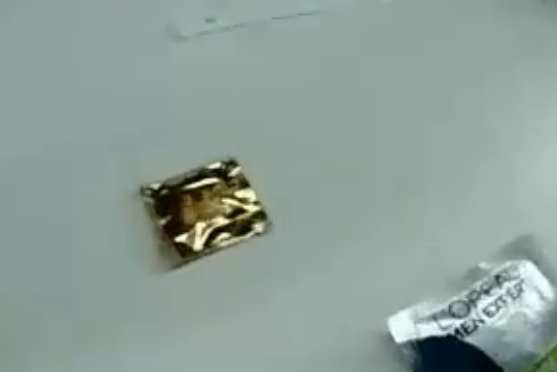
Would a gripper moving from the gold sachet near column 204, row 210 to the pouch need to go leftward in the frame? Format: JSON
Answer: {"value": "no"}
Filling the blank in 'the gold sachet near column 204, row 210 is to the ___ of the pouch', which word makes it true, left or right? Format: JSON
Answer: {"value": "left"}
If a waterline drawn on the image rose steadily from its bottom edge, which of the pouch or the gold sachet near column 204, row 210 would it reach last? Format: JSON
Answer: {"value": "the gold sachet"}
